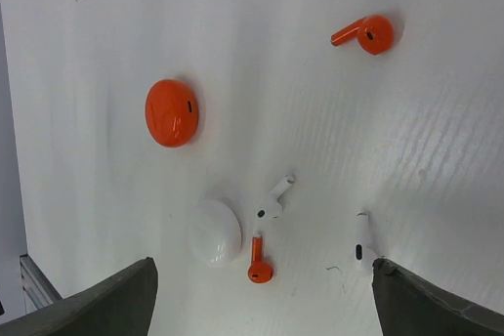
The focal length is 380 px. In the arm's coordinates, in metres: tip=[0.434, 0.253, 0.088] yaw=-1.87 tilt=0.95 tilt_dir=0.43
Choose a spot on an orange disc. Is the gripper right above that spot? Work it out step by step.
Orange disc: pixel (172, 111)
Going straight down, the gripper lands at: (353, 233)
Offset right in the image ≈ -0.142 m
Offset up in the image ≈ 0.065 m
Image right, in the arm's axes = (cos(yaw), sin(yaw)) = (cos(-1.87), sin(-1.87)) = (-0.295, -0.956)
Image up, in the arm's axes = (-sin(yaw), cos(yaw)) = (0.956, -0.295)
Move = offset right × image right + offset up × image up = -0.142 × (-0.295, -0.956) + 0.065 × (0.956, -0.295) = (0.104, 0.117) m
Goal = tip + move = (0.434, 0.253) + (0.104, 0.117) = (0.538, 0.370) m
Length of the move = √(0.104² + 0.117²) = 0.157 m
Lined up (within 0.02 m)? 0.157 ≥ 0.02, so no
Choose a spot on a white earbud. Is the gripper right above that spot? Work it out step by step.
White earbud: pixel (272, 209)
Going straight down, the gripper lands at: (353, 233)
Offset right in the image ≈ -0.055 m
Offset up in the image ≈ 0.006 m
Image right, in the arm's axes = (cos(yaw), sin(yaw)) = (cos(-1.87), sin(-1.87)) = (-0.295, -0.956)
Image up, in the arm's axes = (-sin(yaw), cos(yaw)) = (0.956, -0.295)
Move = offset right × image right + offset up × image up = -0.055 × (-0.295, -0.956) + 0.006 × (0.956, -0.295) = (0.022, 0.051) m
Goal = tip + move = (0.434, 0.253) + (0.022, 0.051) = (0.456, 0.304) m
Length of the move = √(0.022² + 0.051²) = 0.056 m
Lined up (within 0.02 m)? 0.056 ≥ 0.02, so no
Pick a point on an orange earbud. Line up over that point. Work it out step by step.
Orange earbud: pixel (373, 31)
Going straight down, the gripper lands at: (353, 233)
Offset right in the image ≈ 0.008 m
Offset up in the image ≈ 0.095 m
Image right, in the arm's axes = (cos(yaw), sin(yaw)) = (cos(-1.87), sin(-1.87)) = (-0.295, -0.956)
Image up, in the arm's axes = (-sin(yaw), cos(yaw)) = (0.956, -0.295)
Move = offset right × image right + offset up × image up = 0.008 × (-0.295, -0.956) + 0.095 × (0.956, -0.295) = (0.088, -0.036) m
Goal = tip + move = (0.434, 0.253) + (0.088, -0.036) = (0.522, 0.217) m
Length of the move = √(0.088² + (-0.036)²) = 0.095 m
Lined up to begin with (within 0.02 m)? 0.095 ≥ 0.02, so no
